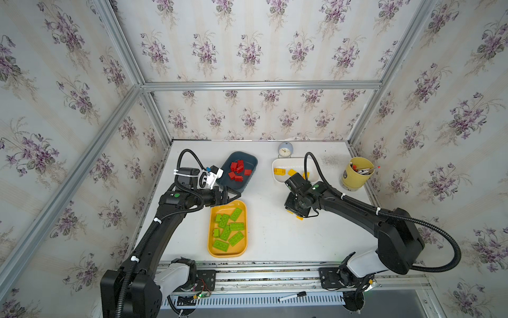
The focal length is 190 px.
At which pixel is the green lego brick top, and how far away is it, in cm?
(233, 226), 85.8 cm
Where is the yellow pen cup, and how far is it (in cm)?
(358, 170), 98.7 cm
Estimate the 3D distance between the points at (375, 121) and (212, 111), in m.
0.931
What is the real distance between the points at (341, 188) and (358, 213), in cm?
56.2
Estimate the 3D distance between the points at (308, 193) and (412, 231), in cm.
26.4
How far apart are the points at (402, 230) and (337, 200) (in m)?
0.161
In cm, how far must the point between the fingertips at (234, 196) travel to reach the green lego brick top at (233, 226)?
18.8
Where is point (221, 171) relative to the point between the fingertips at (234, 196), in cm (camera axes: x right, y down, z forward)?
-4.6, -9.6, -2.0
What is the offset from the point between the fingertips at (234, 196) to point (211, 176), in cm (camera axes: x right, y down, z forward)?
-7.9, -7.8, -3.7
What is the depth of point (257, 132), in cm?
124.1
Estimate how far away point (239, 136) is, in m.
1.257
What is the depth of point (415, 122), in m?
0.823
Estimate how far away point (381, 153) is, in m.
1.035
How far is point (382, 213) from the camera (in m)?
0.473
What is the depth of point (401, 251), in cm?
42.8
